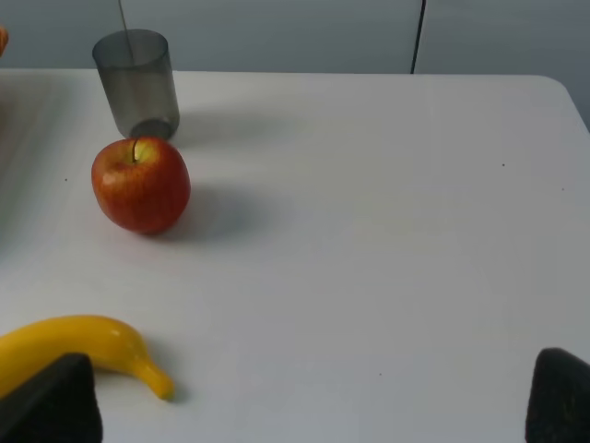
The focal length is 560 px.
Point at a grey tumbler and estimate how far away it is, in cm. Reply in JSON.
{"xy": [135, 84], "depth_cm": 51.7}
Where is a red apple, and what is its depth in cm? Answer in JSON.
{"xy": [140, 185], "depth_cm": 44.7}
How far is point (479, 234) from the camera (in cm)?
49.6
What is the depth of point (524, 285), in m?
0.461
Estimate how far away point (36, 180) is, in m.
0.529
